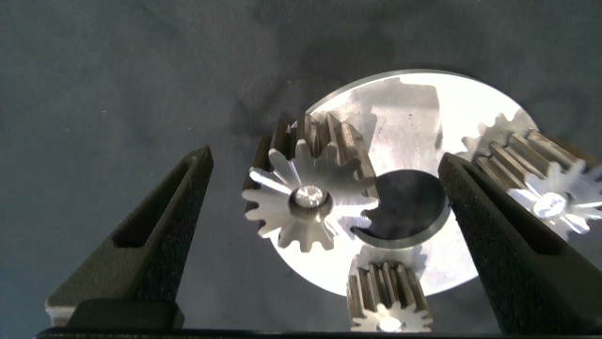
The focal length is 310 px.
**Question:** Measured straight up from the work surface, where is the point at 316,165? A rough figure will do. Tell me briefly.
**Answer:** Relative to the work surface, the height of the point at 316,165 is 4 cm.

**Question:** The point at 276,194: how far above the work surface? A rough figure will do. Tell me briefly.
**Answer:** The point at 276,194 is 4 cm above the work surface.

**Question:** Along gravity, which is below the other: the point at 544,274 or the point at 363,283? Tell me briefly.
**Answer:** Of the point at 544,274 and the point at 363,283, the point at 363,283 is lower.

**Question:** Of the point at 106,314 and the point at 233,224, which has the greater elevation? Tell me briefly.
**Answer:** Of the point at 106,314 and the point at 233,224, the point at 106,314 is higher.

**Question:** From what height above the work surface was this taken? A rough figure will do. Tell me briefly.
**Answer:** The camera is 13 cm above the work surface.

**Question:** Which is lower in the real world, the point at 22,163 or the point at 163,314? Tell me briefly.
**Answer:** Of the point at 22,163 and the point at 163,314, the point at 22,163 is lower.

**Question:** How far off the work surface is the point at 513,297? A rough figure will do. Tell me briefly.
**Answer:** Relative to the work surface, the height of the point at 513,297 is 7 cm.

